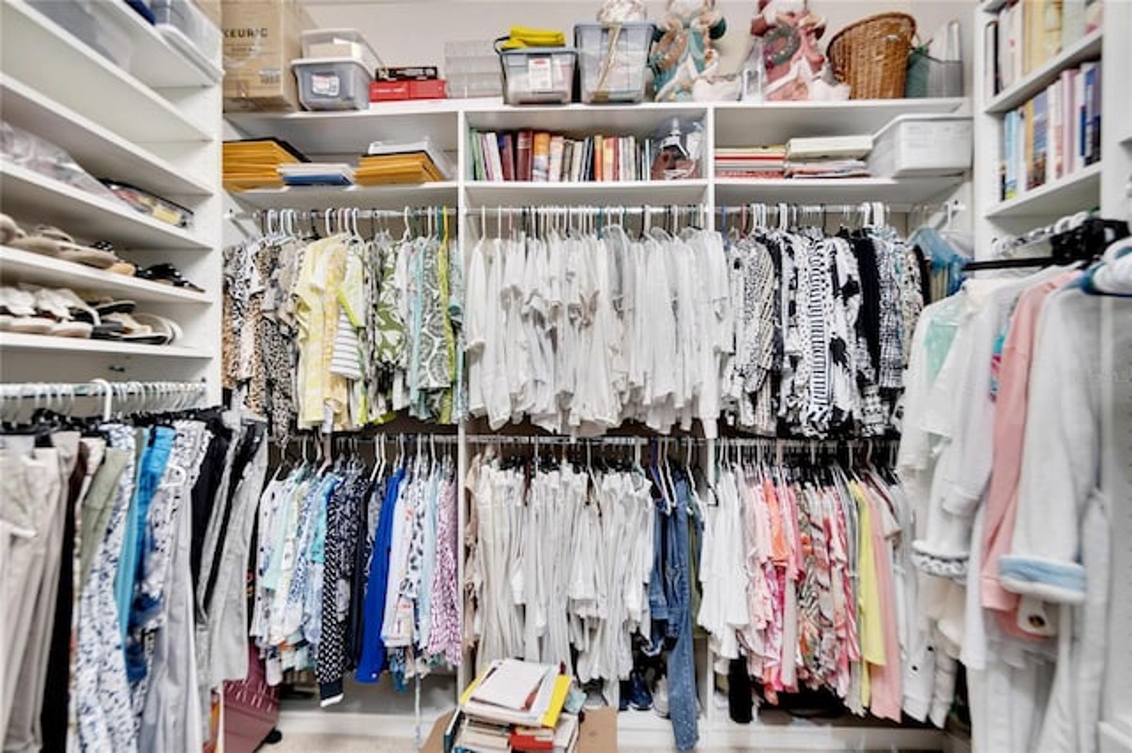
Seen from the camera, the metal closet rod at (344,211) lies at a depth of 197cm.
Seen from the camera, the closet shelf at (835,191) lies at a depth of 201cm.
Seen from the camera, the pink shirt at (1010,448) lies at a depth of 119cm.
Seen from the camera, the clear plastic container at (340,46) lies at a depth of 186cm.
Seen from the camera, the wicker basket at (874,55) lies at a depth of 186cm.
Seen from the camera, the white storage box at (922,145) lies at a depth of 179cm.
